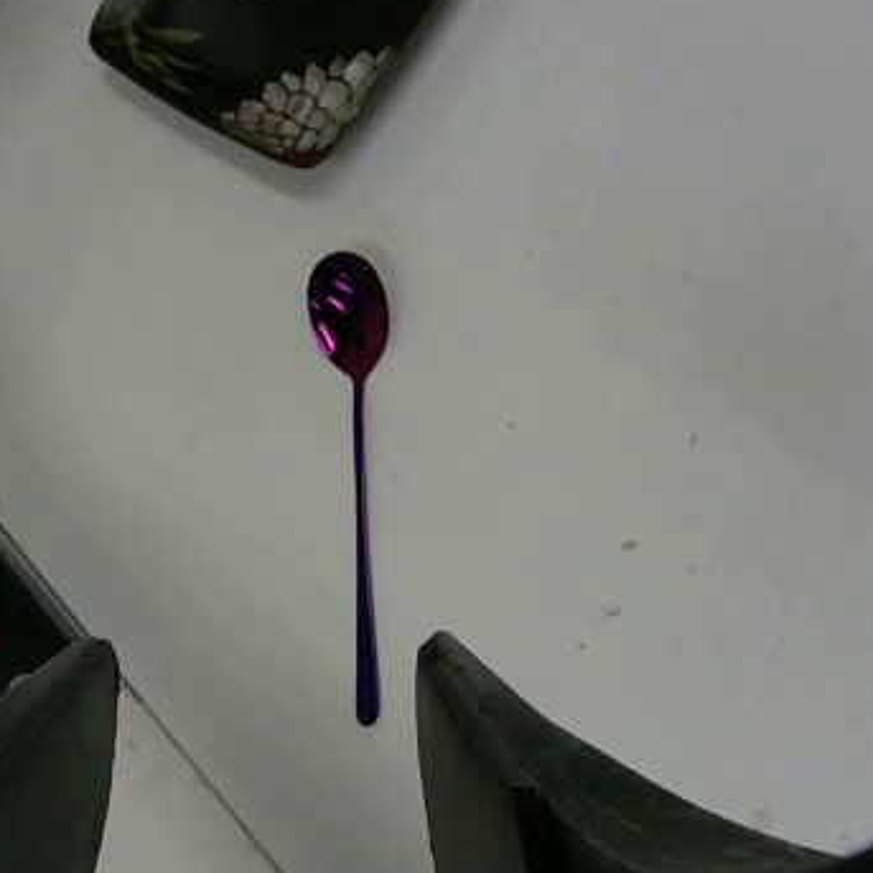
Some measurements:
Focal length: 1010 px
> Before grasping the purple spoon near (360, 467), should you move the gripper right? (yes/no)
Yes.
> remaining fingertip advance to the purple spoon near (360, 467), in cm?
I'd say 22.8cm.
